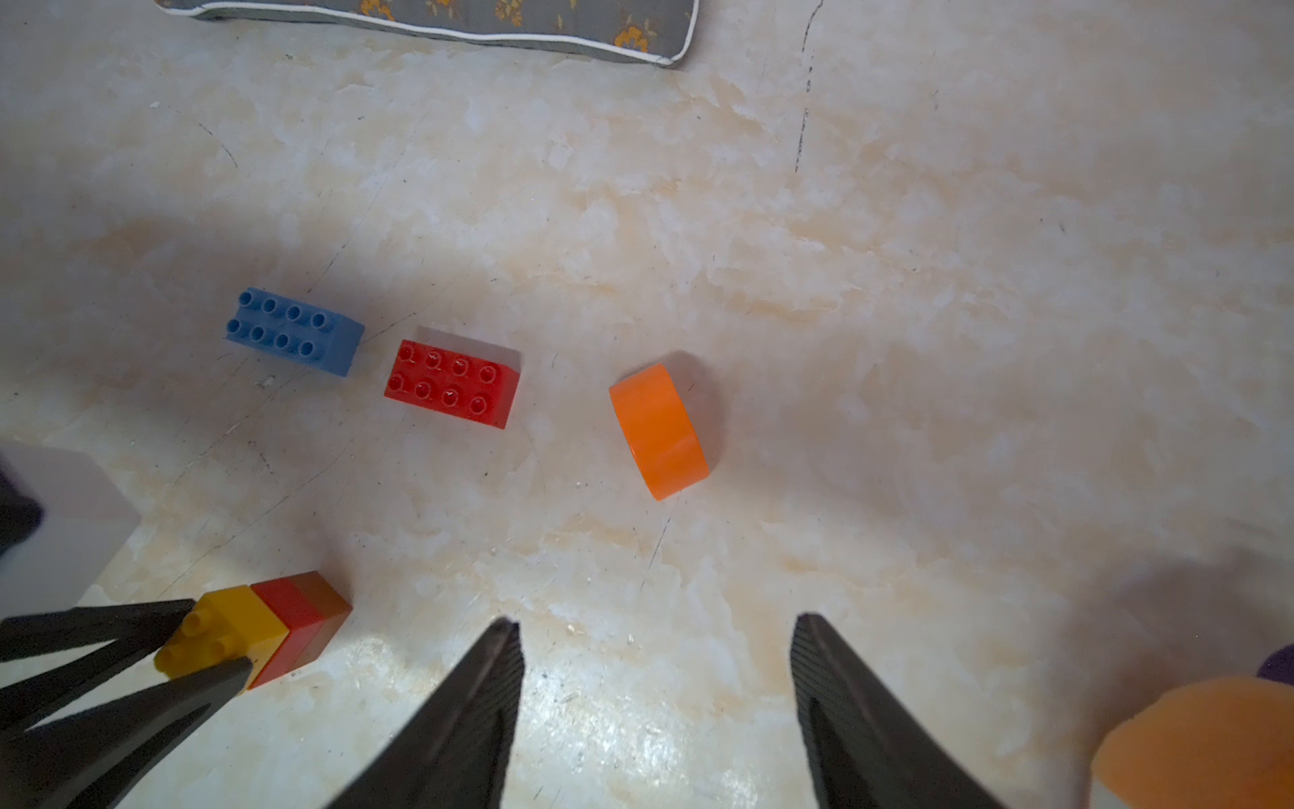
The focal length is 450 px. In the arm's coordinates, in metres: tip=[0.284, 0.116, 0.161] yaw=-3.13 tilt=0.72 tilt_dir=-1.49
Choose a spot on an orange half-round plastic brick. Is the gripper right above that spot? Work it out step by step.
Orange half-round plastic brick: pixel (658, 431)
Going straight down, the gripper lands at: (670, 577)
Gap right in the picture ≈ -0.005 m
Gap up in the picture ≈ 0.066 m
Picture right, in the arm's axes = (cos(yaw), sin(yaw)) = (cos(-3.13), sin(-3.13)) = (-1.000, -0.012)
Picture up, in the arm's axes = (-sin(yaw), cos(yaw)) = (0.012, -1.000)
Move = gap right × picture right + gap up × picture up = -0.005 × (-1.000, -0.012) + 0.066 × (0.012, -1.000) = (0.006, -0.066) m
New position = tip + move = (0.284, 0.116) + (0.006, -0.066) = (0.290, 0.050) m
Distance to move = √(0.006² + (-0.066)²) = 0.066 m
Lined up (within 0.02 m)? 0.066 ≥ 0.02, so no
